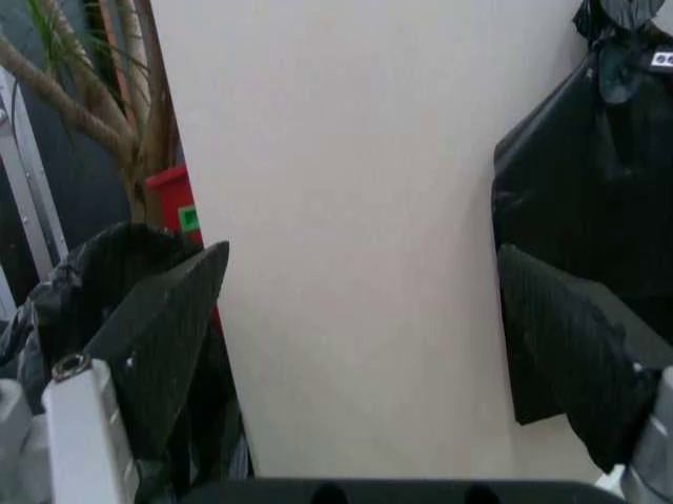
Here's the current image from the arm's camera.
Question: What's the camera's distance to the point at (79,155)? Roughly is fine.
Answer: 37 in

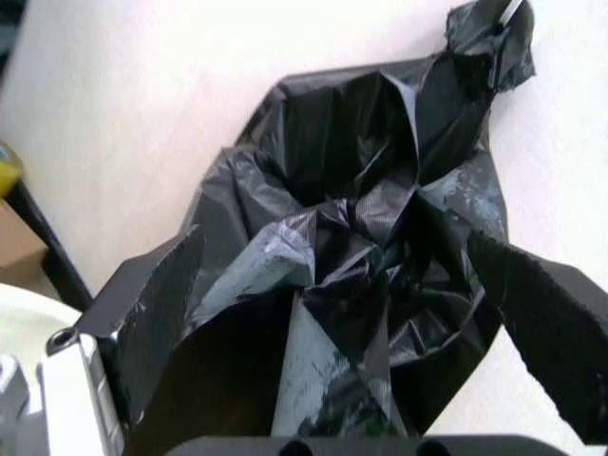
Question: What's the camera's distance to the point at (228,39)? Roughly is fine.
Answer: 15 in

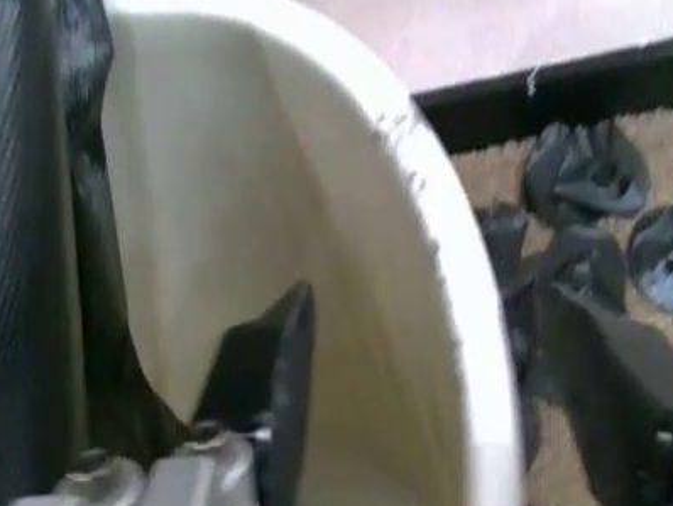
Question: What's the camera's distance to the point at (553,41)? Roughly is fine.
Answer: 15 in

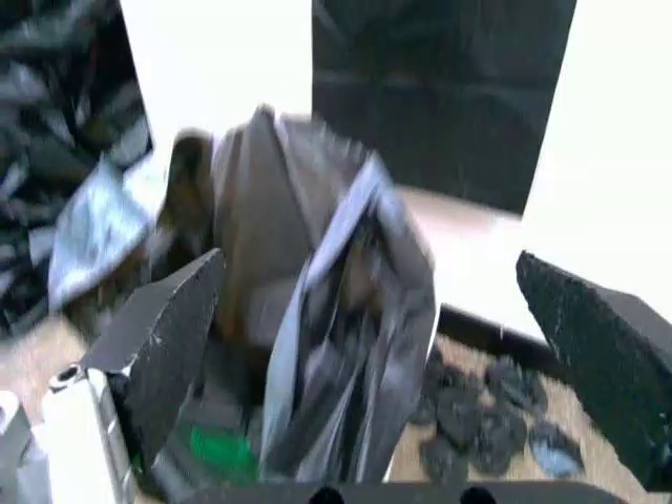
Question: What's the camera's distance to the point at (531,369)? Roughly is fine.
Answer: 22 in

